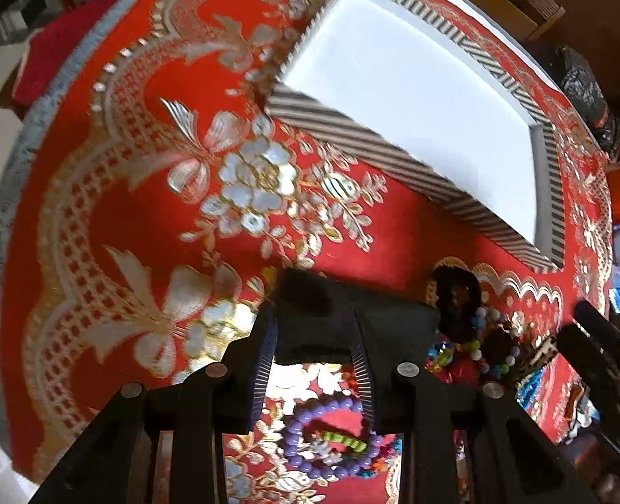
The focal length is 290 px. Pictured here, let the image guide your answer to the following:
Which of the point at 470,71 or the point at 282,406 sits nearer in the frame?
the point at 282,406

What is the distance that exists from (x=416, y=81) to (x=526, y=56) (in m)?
0.493

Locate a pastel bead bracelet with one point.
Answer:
(491,340)

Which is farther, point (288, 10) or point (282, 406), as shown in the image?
point (288, 10)

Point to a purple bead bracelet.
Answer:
(328, 438)

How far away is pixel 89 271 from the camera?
13.3cm

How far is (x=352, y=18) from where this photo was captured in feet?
0.711

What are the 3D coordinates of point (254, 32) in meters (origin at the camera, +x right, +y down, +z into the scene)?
(-0.047, -0.182, 0.185)

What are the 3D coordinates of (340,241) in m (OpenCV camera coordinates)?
(0.020, -0.006, 0.185)

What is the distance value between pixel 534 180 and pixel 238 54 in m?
0.366

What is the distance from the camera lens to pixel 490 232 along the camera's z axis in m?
0.219

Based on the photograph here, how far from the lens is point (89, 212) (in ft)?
0.448

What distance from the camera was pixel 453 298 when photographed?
0.695 ft

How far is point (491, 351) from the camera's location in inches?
8.13

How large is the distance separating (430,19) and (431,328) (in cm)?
32.8

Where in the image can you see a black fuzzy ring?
[454, 298]

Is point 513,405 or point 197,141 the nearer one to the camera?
point 513,405

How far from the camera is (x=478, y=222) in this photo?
0.699ft

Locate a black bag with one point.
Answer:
(585, 87)

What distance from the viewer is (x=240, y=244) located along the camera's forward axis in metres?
0.165

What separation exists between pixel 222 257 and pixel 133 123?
0.362 ft
